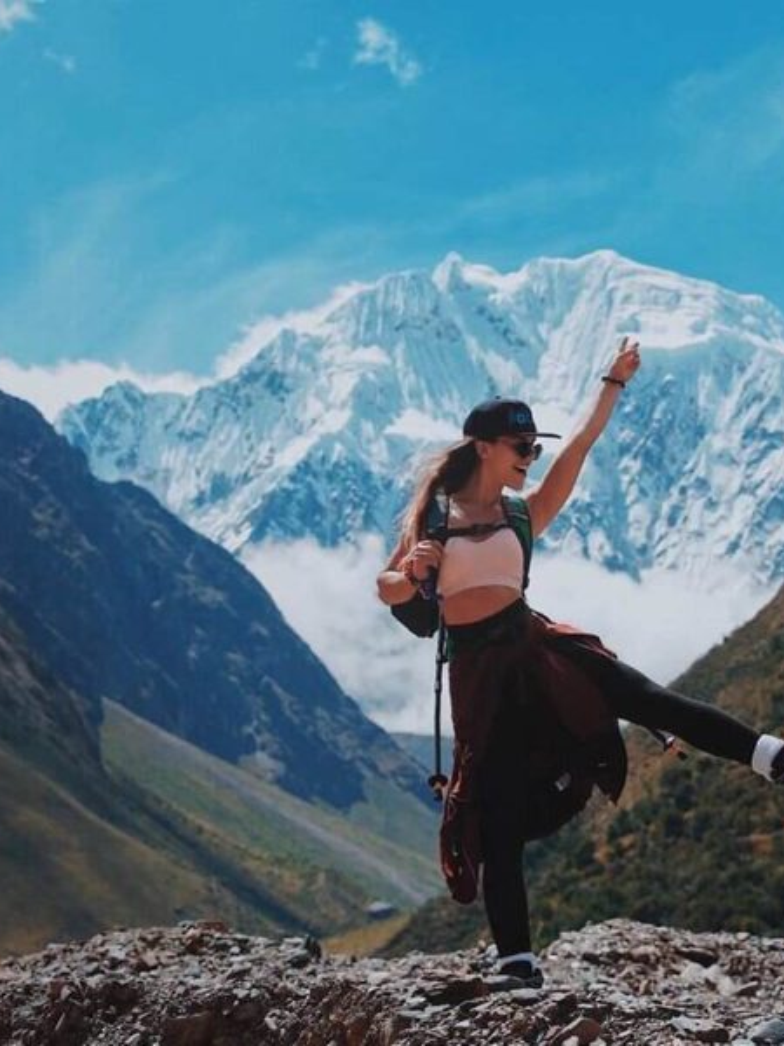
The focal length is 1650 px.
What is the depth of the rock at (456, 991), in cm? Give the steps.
Edges: (426, 998), (485, 983)
Real size: about 29.1 cm
Apparent size = sqrt((485 - 426)^2 + (998 - 983)^2) = 61 px
Distance = focal length * real size / apparent size = 1650 * 29.1 / 61 = 787.1 cm
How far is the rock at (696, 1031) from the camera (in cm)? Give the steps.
Edges: (671, 1025), (729, 1033)
Real size: about 25.6 cm
Apparent size = sqrt((729 - 671)^2 + (1033 - 1025)^2) = 59 px
Distance = focal length * real size / apparent size = 1650 * 25.6 / 59 = 715.9 cm
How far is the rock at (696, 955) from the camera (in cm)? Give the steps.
Edges: (674, 949), (718, 960)
Real size: about 36.2 cm
Apparent size = sqrt((718 - 674)^2 + (960 - 949)^2) = 45 px
Distance = focal length * real size / apparent size = 1650 * 36.2 / 45 = 1327.3 cm
